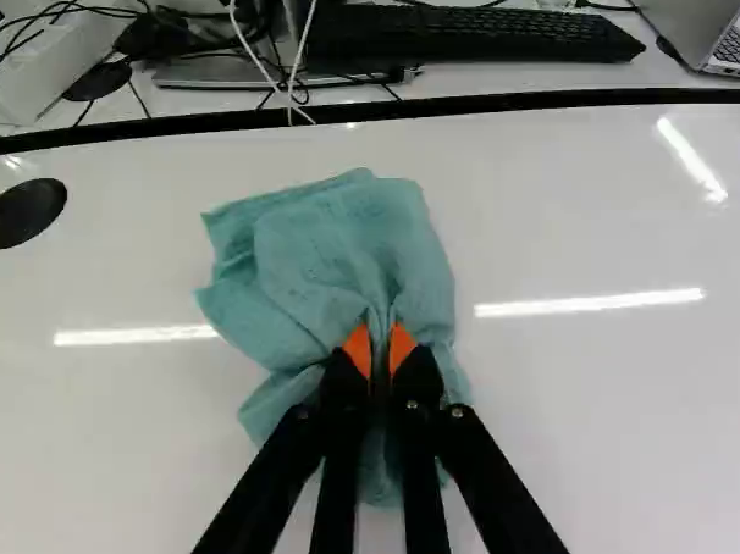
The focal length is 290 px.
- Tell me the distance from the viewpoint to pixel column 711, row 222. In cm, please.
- It's 26 cm away.
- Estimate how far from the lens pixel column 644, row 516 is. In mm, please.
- Estimated at 156 mm.
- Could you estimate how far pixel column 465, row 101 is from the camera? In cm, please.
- Approximately 36 cm.
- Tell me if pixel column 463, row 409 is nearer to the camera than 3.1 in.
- No
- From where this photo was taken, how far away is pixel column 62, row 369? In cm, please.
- Somewhere near 21 cm.
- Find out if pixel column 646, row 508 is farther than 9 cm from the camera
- Yes
